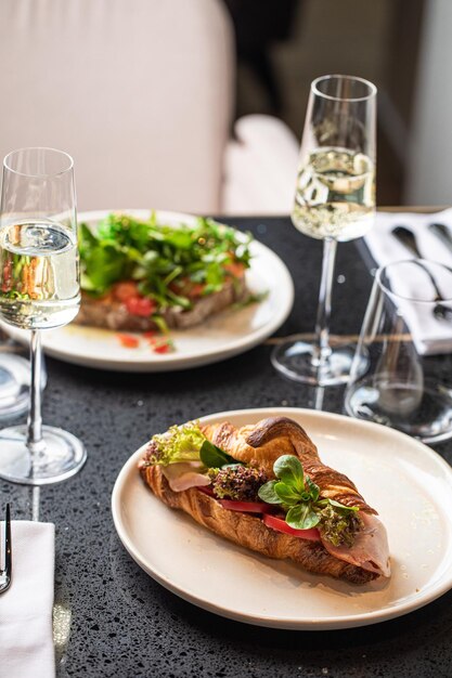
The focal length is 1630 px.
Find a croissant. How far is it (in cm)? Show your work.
Pixel: (255, 530)
Edge pixels: (146, 456), (387, 558)
Span in the image = √((387 - 146)² + (558 - 456)²) = 262 px
Real span ≈ 17.0 cm
Depth = focal length × real span / span in the image = 1630 × 17.0 / 262 = 105.8 cm
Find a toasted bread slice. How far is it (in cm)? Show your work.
Pixel: (171, 314)
Edge pixels: (74, 321), (245, 297)
Span in the image = √((245 - 74)² + (321 - 297)²) = 173 px
Real span ≈ 13.9 cm
Depth = focal length × real span / span in the image = 1630 × 13.9 / 173 = 131.0 cm
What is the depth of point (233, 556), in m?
1.06
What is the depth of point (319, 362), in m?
1.29
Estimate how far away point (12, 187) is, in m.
1.07
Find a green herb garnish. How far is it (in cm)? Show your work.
Pixel: (159, 257)
Edge pixels: (81, 257), (248, 259)
Span in the image = √((248 - 81)² + (259 - 257)²) = 167 px
Real span ≈ 13.7 cm
Depth = focal length × real span / span in the image = 1630 × 13.7 / 167 = 133.7 cm
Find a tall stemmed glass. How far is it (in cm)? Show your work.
Pixel: (333, 209)
Edge pixels: (313, 382), (346, 77)
Span in the image = √((346 - 313)² + (382 - 77)²) = 307 px
Real span ≈ 23.4 cm
Depth = focal length × real span / span in the image = 1630 × 23.4 / 307 = 124.2 cm
